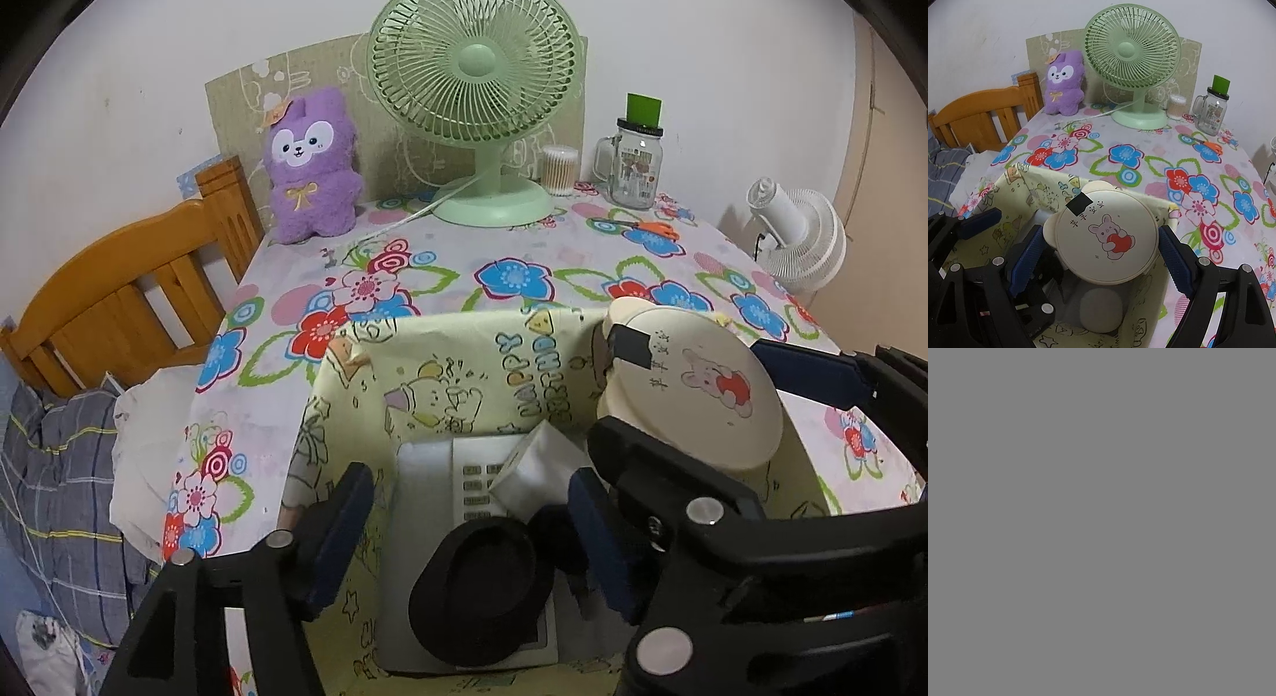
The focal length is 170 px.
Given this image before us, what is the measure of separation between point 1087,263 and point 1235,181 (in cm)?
37.8

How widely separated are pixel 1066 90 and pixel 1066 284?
0.484 meters

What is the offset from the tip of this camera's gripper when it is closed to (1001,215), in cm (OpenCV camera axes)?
(-11.1, 0.1, 2.5)

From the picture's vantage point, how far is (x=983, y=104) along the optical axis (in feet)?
1.820

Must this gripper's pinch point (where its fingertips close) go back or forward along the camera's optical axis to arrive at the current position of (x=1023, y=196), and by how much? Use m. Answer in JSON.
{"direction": "forward", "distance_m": 0.076}

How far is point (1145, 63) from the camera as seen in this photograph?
272 millimetres

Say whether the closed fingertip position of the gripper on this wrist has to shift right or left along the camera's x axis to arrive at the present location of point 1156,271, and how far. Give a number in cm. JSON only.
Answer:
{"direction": "right", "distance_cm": 4.4}

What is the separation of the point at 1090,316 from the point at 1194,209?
22.7cm

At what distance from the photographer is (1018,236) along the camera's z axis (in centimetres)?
20.1

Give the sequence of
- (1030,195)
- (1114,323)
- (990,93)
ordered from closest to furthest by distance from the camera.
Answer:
(1114,323) < (1030,195) < (990,93)

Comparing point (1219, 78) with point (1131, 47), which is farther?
point (1219, 78)

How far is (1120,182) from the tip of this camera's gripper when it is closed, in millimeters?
171

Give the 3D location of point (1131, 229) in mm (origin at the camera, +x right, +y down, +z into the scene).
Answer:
(21, 38, 110)

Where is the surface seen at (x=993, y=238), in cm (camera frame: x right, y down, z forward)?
(-13.1, 7.6, 15.5)

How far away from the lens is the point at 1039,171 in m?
0.176

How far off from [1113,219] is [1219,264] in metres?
0.204

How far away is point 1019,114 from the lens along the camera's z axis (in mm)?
623

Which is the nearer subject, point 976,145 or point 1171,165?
point 1171,165

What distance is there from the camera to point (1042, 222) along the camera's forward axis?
0.742ft

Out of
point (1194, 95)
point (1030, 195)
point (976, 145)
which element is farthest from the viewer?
point (976, 145)

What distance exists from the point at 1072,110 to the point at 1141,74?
0.262 metres

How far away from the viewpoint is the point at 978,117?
1.975ft

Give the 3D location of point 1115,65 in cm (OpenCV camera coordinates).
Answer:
(2.8, -23.3, 29.8)

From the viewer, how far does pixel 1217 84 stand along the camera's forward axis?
32.4 centimetres

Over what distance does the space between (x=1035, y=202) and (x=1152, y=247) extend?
0.598ft

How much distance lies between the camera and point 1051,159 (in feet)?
1.123

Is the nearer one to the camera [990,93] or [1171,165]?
[1171,165]
